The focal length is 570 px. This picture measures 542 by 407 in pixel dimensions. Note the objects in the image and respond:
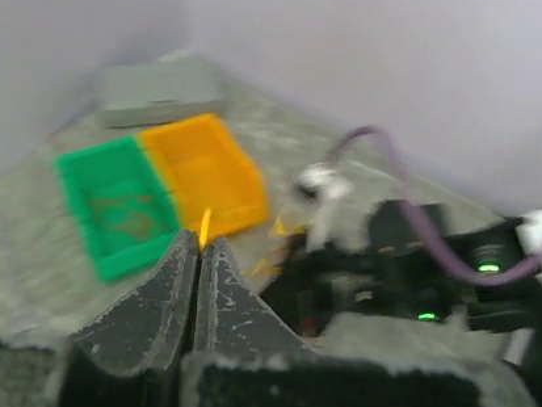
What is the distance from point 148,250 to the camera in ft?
2.309

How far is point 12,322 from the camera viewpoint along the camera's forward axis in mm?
662

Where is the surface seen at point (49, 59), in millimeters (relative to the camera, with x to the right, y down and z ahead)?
(-329, -213, 808)

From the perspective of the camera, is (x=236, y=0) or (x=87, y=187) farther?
(x=236, y=0)

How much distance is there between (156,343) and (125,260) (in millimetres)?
642

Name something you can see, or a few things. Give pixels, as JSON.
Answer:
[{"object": "single yellow strand", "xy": [206, 223]}]

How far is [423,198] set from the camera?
885mm

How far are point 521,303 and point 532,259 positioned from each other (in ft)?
0.120

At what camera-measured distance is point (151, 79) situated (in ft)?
3.031

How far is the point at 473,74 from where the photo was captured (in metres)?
0.800

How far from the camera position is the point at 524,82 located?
0.766m

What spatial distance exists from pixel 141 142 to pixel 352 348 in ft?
1.284

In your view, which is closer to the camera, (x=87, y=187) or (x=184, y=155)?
(x=87, y=187)

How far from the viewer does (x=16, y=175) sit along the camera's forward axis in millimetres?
816

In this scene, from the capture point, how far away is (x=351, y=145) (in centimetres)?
94.7

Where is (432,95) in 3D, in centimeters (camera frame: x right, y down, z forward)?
(23.8, -16.2, 85.5)

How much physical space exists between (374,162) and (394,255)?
497mm

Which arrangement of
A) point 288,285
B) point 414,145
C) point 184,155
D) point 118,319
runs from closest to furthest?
point 118,319, point 288,285, point 184,155, point 414,145
